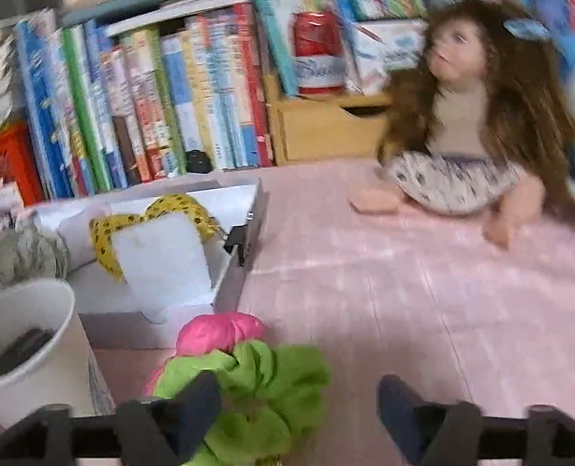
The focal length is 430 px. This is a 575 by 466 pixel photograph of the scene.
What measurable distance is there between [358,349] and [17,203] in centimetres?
58.7

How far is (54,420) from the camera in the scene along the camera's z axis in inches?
2.97

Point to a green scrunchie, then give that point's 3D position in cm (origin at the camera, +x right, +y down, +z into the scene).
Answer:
(273, 388), at (-0.6, 6.8, 18.0)

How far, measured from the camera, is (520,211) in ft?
1.05

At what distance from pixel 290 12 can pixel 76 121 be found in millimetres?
341

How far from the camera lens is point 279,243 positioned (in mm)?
385

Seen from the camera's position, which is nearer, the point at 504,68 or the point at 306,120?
the point at 504,68

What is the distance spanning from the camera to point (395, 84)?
0.52 meters

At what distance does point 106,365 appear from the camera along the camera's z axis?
0.26 metres

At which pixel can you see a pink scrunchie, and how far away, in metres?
(216, 330), 0.192 metres

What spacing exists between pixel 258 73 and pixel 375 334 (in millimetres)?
400

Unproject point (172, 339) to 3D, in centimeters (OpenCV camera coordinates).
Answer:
(-7.5, 6.7, 26.6)

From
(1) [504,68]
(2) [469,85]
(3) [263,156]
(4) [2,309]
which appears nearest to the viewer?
(4) [2,309]

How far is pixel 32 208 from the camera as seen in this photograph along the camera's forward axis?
1.884 ft

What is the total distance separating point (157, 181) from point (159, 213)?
263mm

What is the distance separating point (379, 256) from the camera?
13.51 inches

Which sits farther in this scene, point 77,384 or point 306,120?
point 306,120

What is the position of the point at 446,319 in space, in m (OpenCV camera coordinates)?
(0.104, 0.055, 0.266)

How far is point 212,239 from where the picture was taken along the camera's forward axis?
0.37 m
